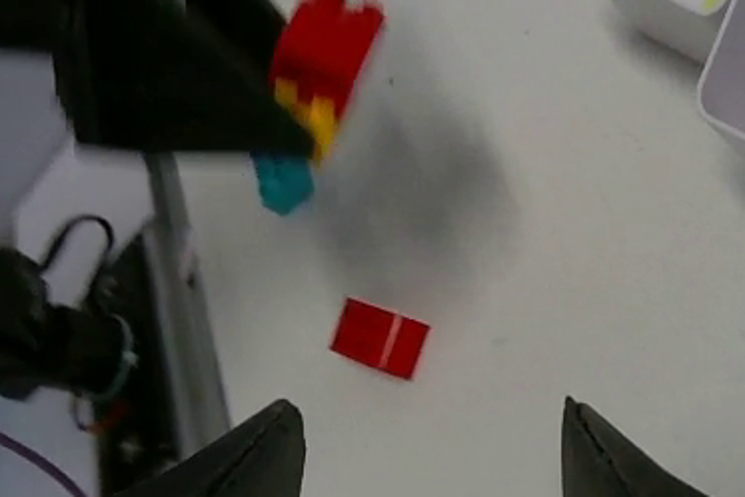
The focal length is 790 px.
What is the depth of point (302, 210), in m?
0.519
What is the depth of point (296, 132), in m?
0.303
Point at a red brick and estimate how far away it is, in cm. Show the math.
Pixel: (378, 338)
Opposite edges: (370, 367), (388, 312)
Size in pixels = sqrt((388 - 370)**2 + (367 - 312)**2) = 58 px
Physical size ~ 3.1 cm
Distance from the camera = focal length * physical size / size in pixels = 790 * 3.1 / 58 = 42.2 cm
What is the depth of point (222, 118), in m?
0.298
